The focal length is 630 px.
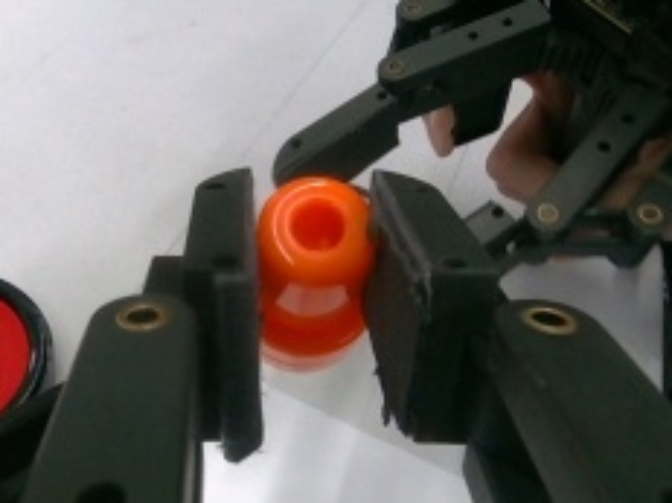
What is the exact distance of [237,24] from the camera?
358 mm

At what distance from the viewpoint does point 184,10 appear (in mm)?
352

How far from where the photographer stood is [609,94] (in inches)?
7.27

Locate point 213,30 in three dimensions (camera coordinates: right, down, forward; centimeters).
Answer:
(-6.8, -12.1, 34.7)

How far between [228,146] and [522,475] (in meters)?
0.24

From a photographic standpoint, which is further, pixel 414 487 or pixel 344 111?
pixel 414 487

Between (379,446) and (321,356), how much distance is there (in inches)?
4.59

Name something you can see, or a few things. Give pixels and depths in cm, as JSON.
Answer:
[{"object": "orange stamp", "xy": [315, 271], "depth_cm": 10.0}]

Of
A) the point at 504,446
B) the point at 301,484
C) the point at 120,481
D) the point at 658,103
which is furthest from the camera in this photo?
the point at 301,484

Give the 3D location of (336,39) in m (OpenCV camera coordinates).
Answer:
(-0.001, -0.123, 0.375)

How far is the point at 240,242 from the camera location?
3.30 inches

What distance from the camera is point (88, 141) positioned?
0.869ft

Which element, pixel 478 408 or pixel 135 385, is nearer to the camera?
pixel 135 385

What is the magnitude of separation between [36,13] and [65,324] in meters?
0.19

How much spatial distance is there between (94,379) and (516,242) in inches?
4.99

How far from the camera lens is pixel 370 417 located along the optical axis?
21.8 centimetres

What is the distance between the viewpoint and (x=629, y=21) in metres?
0.17

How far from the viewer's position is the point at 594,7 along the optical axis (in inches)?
6.88
